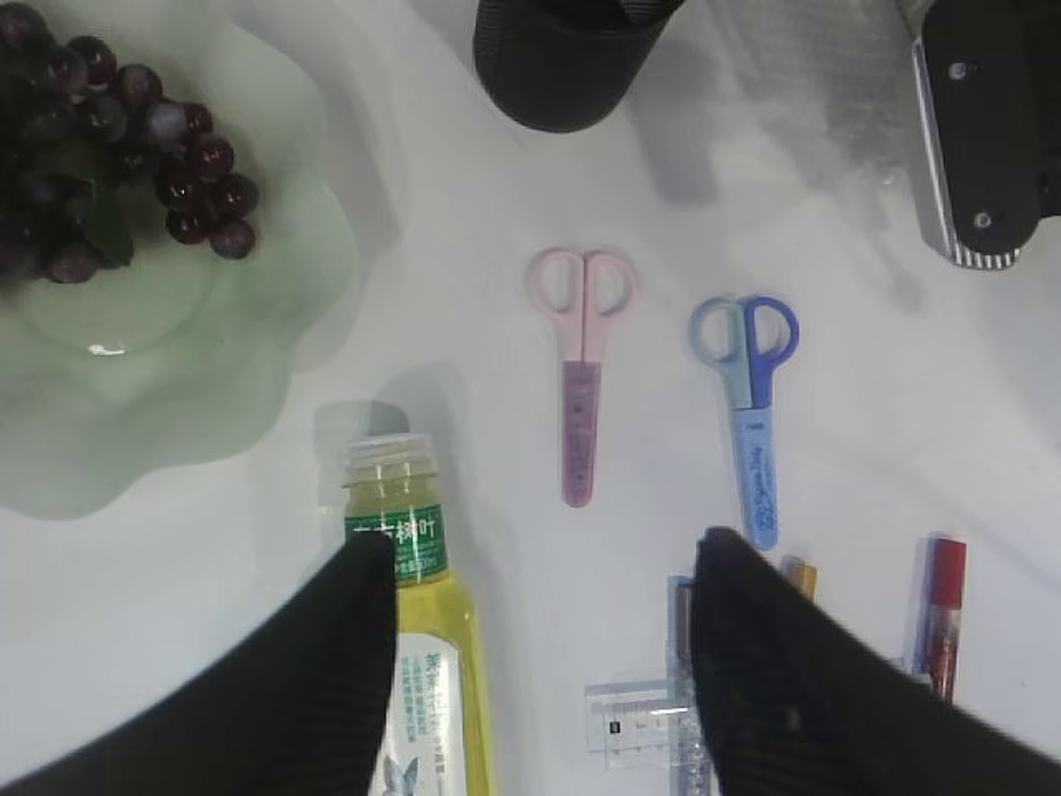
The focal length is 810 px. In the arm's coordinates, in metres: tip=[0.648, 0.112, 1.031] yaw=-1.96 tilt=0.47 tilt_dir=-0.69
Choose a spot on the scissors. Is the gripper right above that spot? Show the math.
Scissors: at (746, 365)
Spot straight below the gripper: (456, 484)
Offset right in the image ~ 0.141 m
Offset up in the image ~ 0.058 m
Image right, in the arm's axes = (cos(yaw), sin(yaw)) = (cos(-1.96), sin(-1.96)) = (-0.379, -0.925)
Image up, in the arm's axes = (-sin(yaw), cos(yaw)) = (0.925, -0.379)
Move = offset right * image right + offset up * image up = 0.141 * (-0.379, -0.925) + 0.058 * (0.925, -0.379) = (0.000, -0.152) m
Goal = tip + move = (0.648, 0.112) + (0.000, -0.152) = (0.648, -0.040) m
Distance to move = sqrt(0.000**2 + (-0.152)**2) = 0.152 m
Lined up (within 0.02 m)? 0.152 >= 0.02, so no
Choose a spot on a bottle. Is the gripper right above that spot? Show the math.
Bottle: at (436, 742)
Spot straight below the gripper: (456, 484)
Offset right in the image ~ -0.010 m
Offset up in the image ~ -0.093 m
Image right, in the arm's axes = (cos(yaw), sin(yaw)) = (cos(-1.96), sin(-1.96)) = (-0.379, -0.925)
Image up, in the arm's axes = (-sin(yaw), cos(yaw)) = (0.925, -0.379)
Move = offset right * image right + offset up * image up = -0.010 * (-0.379, -0.925) + (-0.093) * (0.925, -0.379) = (-0.082, 0.044) m
Goal = tip + move = (0.648, 0.112) + (-0.082, 0.044) = (0.566, 0.156) m
Distance to move = sqrt((-0.082)**2 + 0.044**2) = 0.093 m
Lined up (within 0.02 m)? 0.093 >= 0.02, so no
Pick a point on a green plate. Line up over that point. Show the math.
Green plate: at (153, 365)
Spot straight below the gripper: (456, 484)
Offset right in the image ~ -0.134 m
Offset up in the image ~ 0.053 m
Image right, in the arm's axes = (cos(yaw), sin(yaw)) = (cos(-1.96), sin(-1.96)) = (-0.379, -0.925)
Image up, in the arm's axes = (-sin(yaw), cos(yaw)) = (0.925, -0.379)
Move = offset right * image right + offset up * image up = -0.134 * (-0.379, -0.925) + 0.053 * (0.925, -0.379) = (0.100, 0.104) m
Goal = tip + move = (0.648, 0.112) + (0.100, 0.104) = (0.748, 0.216) m
Distance to move = sqrt(0.100**2 + 0.104**2) = 0.144 m
Lined up before moving (within 0.02 m)? 0.144 >= 0.02, so no
